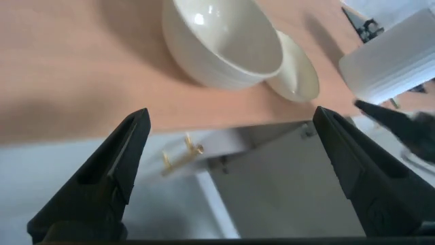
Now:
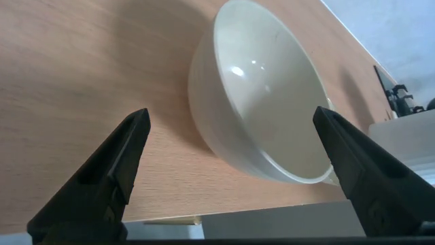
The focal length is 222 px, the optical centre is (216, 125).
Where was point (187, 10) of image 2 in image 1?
out of view
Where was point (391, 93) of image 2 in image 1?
[363, 30]
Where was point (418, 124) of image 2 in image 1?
[377, 45]
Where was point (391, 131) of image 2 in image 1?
[357, 57]
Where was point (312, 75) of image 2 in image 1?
[258, 11]
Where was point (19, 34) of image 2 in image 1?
[45, 14]
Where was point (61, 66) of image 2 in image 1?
[76, 32]
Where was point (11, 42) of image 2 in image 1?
[43, 20]
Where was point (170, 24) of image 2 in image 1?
out of view
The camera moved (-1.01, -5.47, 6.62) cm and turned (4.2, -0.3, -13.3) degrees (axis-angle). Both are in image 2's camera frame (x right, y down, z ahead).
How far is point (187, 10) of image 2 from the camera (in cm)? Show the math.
Match in image 1: out of view, so can't triangulate
Depth by eye ≈ 21.4 cm
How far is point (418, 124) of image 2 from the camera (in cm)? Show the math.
Match in image 1: (377, 45)
Lens distortion: small
With the camera's turn undone = (377, 45) rotated by (-4.2, 0.3, 13.3) degrees = (388, 101)
Shift in x = 388 - 418 = -30 px
Pixels from centre = 388 - 216 = 172 px
Depth = (focal length · move right - pixels from centre · move ahead) / shift = (222 · (-1.01) - 172 · 6.62) / (-30) = (-224.22 - 1138.64) / (-30) = -1362.86 / (-30) = 45.4 cm
